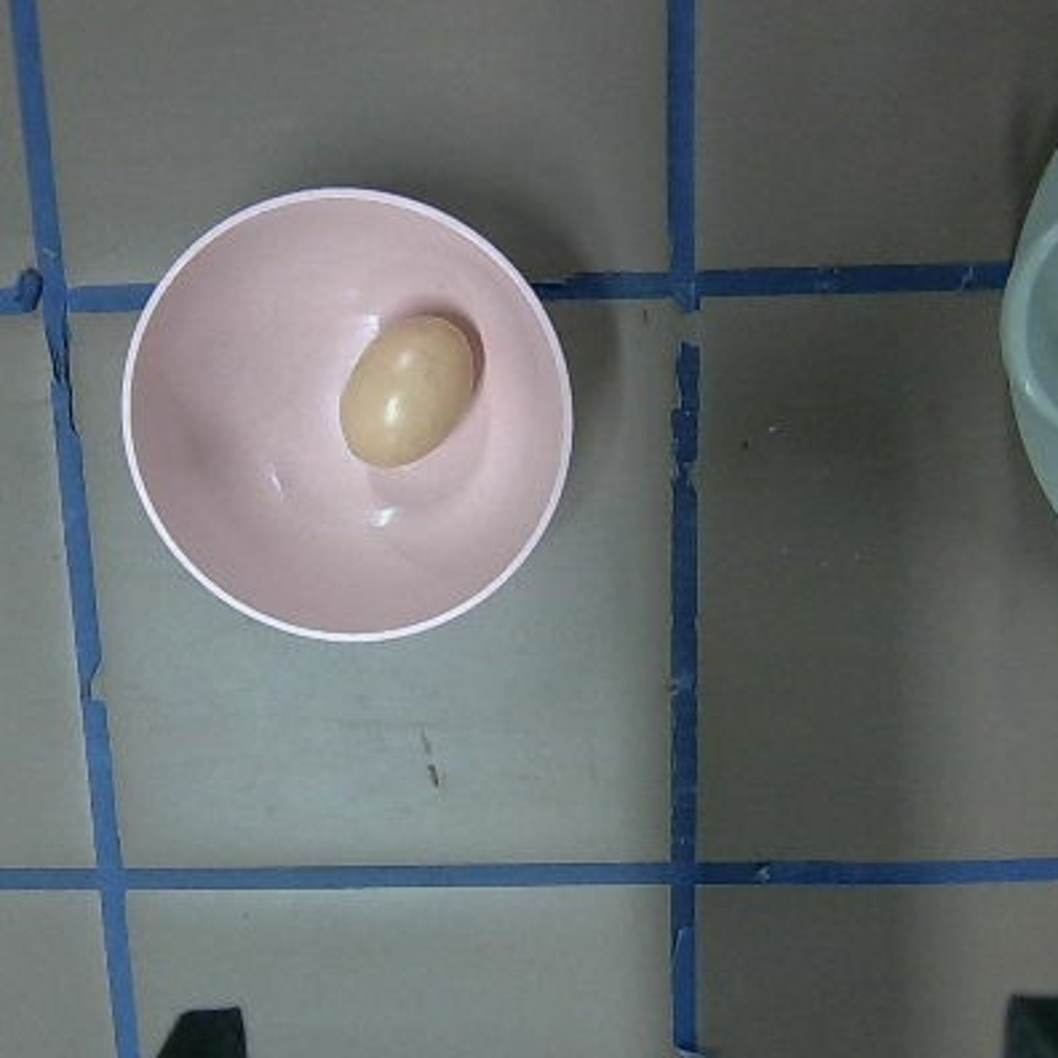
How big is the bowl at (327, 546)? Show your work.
Physical span ~ 14.8 cm
Edge pixels: (347, 191), (347, 639)
Span in pixels = 639 - 191 = 448 px
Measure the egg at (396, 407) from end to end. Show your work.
Physical span ~ 5.7 cm
Edge pixels: (363, 458), (452, 324)
Span in pixels = sqrt((452 - 363)**2 + (458 - 324)**2) = 161 px
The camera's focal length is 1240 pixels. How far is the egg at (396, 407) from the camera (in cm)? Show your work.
Distance from the camera = focal length * physical span / span in pixels = 1240 * 5.7 / 161 = 43.9 cm
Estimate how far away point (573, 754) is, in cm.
49.9
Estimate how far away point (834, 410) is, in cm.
46.7
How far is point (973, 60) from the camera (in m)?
0.439
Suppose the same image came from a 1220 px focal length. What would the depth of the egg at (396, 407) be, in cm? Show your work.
Distance from the camera = focal length * physical span / span in pixels = 1220 * 5.7 / 161 = 43.2 cm
